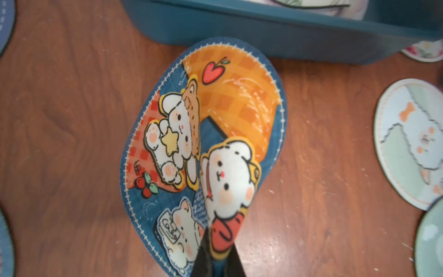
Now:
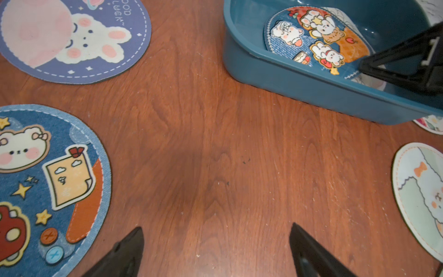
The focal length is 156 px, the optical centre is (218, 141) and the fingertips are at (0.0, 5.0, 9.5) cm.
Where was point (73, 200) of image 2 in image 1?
out of view
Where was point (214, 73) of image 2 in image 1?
[129, 44]
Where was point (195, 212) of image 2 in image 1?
[134, 237]
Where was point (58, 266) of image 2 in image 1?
out of view
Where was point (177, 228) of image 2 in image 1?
[115, 261]
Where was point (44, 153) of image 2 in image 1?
out of view
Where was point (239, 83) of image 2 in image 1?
[168, 49]
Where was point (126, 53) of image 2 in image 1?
out of view
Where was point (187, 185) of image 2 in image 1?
[117, 208]
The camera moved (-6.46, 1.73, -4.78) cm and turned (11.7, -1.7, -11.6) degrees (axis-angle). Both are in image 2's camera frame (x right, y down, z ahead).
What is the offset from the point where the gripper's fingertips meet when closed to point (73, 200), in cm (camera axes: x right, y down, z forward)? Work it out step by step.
In image 1: out of view, so can't triangulate
Depth by eye ≈ 15.5 cm
Right of the camera ≈ -14.4 cm
Down from the camera ≈ 5.5 cm
Offset = (right, down, depth) − fingertips = (-14.4, 5.5, 15.5) − (0.0, 5.0, 9.5) = (-14.4, 0.5, 6.0) cm
Would the fingertips close on that exact spot? no
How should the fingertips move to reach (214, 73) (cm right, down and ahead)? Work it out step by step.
In image 1: (129, 44)
Lens distortion: small
Without the rotation = (129, 44) rotated by (-11.7, 1.7, 11.6) degrees = (160, 71)
Parallax in x = 160 − 214 = -54 px
Pixels from centre = 160 − 218 = -58 px
Depth = (focal length × move right − pixels from centre × move ahead) ÷ parallax = (156 × (-6.46) − (-58) × (-4.78)) ÷ (-54) = (-1007.76 − 277.24) ÷ (-54) = -1285 ÷ (-54) = 23.8 cm
Right of the camera ≈ -0.6 cm
Down from the camera ≈ -9.7 cm
Offset = (right, down, depth) − fingertips = (-0.6, -9.7, 23.8) − (0.0, 5.0, 9.5) = (-0.6, -14.7, 14.3) cm
Would the fingertips close on that exact spot? no
